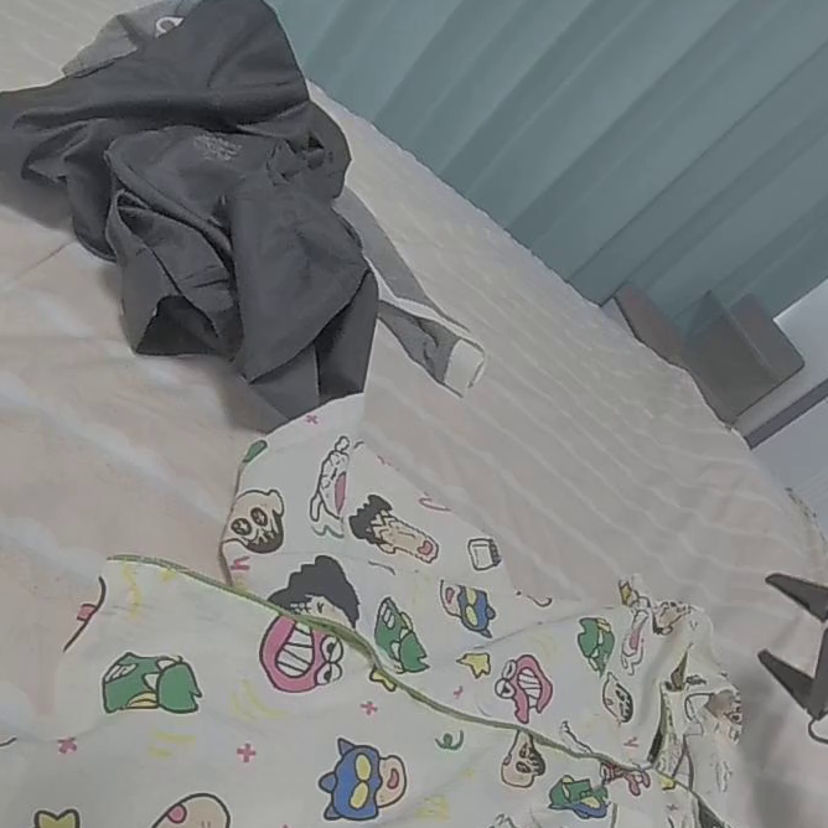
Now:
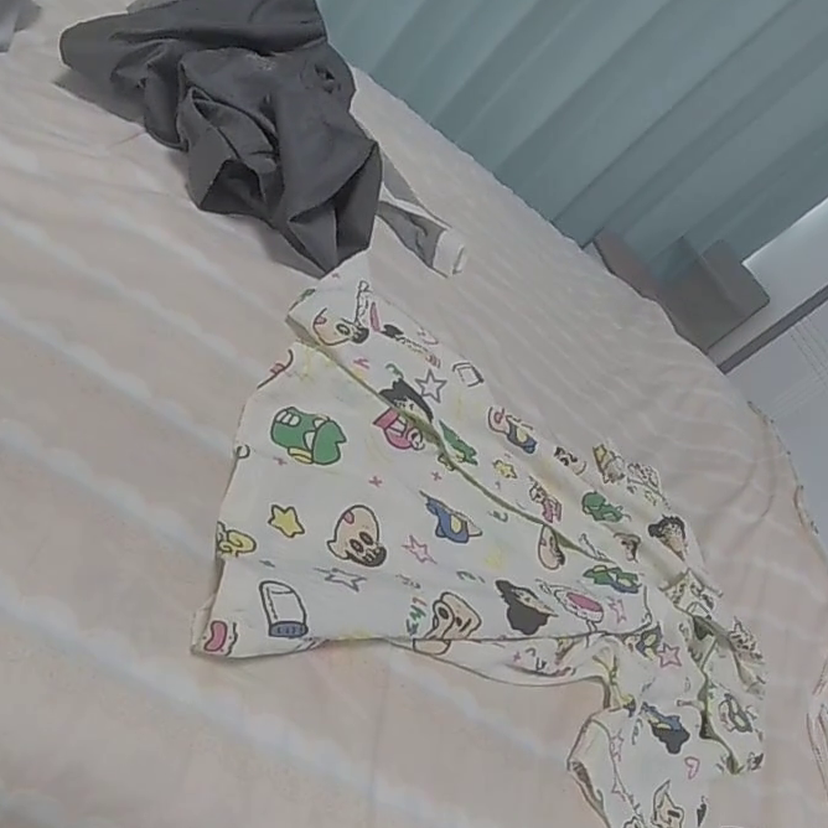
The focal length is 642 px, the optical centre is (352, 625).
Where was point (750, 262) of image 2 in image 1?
[782, 319]
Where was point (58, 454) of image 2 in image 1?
out of view
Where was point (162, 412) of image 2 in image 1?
[57, 748]
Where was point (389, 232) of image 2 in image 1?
[394, 344]
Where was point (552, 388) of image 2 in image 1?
[584, 530]
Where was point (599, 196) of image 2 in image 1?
[620, 251]
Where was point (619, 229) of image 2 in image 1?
[641, 285]
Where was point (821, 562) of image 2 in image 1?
out of view
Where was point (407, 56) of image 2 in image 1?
[412, 102]
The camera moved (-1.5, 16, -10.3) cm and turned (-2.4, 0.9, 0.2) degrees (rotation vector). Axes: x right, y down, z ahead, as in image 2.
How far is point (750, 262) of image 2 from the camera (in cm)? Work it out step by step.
In image 1: (782, 319)
Lens distortion: too large to triangulate
Depth ≈ 151.4 cm
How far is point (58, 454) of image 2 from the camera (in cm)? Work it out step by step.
In image 1: out of view, so can't triangulate
Depth ≈ 29.4 cm
